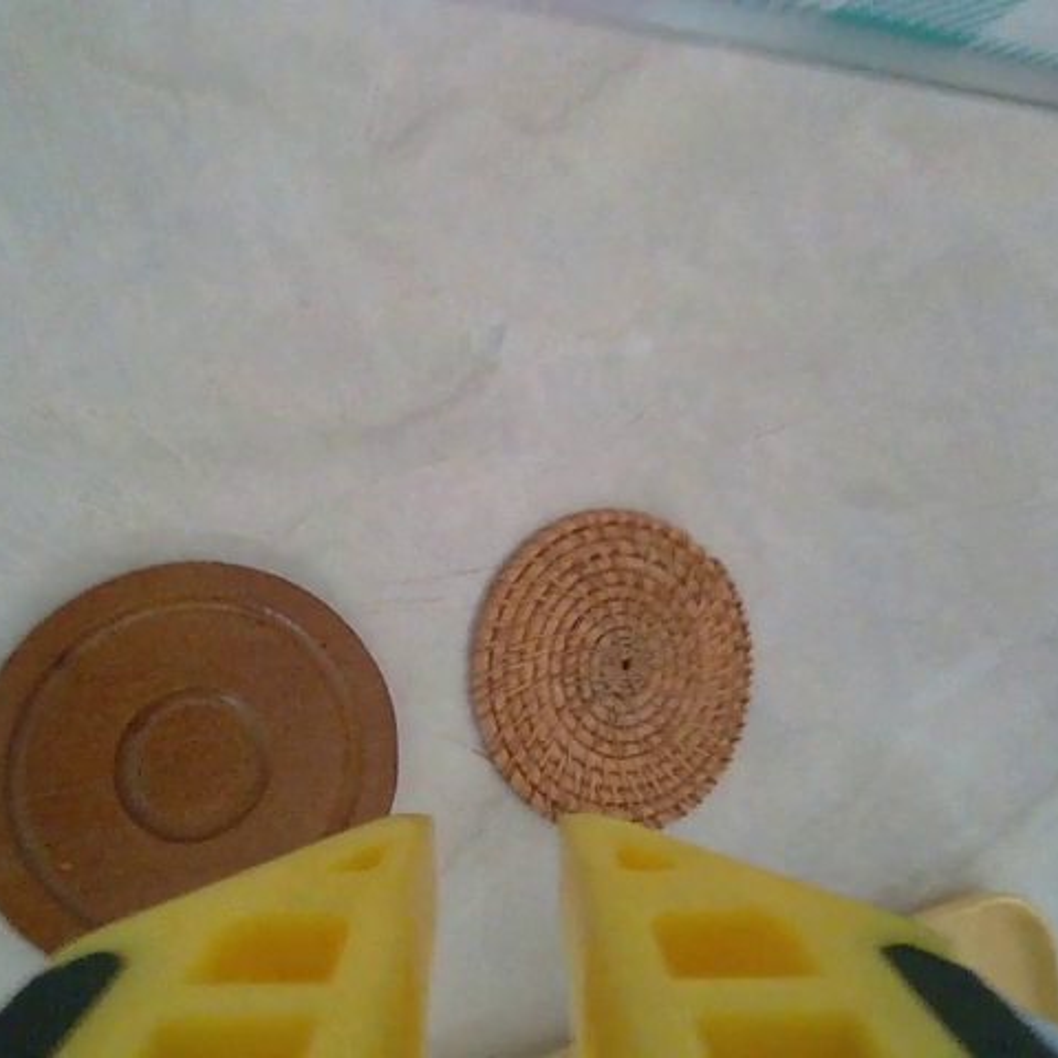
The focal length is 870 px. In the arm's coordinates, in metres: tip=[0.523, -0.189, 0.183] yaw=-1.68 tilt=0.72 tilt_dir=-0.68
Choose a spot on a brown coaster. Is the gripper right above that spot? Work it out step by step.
Brown coaster: at (190, 726)
Spot straight below the gripper: (244, 736)
Offset right in the picture ≈ -0.014 m
Offset up in the picture ≈ 0.003 m
Picture right, in the arm's axes = (cos(yaw), sin(yaw)) = (cos(-1.68), sin(-1.68)) = (-0.109, -0.994)
Picture up, in the arm's axes = (-sin(yaw), cos(yaw)) = (0.994, -0.109)
Move = offset right × picture right + offset up × picture up = -0.014 × (-0.109, -0.994) + 0.003 × (0.994, -0.109) = (0.005, 0.014) m
New position = tip + move = (0.523, -0.189) + (0.005, 0.014) = (0.528, -0.175) m
Distance to move = √(0.005² + 0.014²) = 0.015 m
Lined up (within 0.02 m)? 0.015 < 0.02, so yes
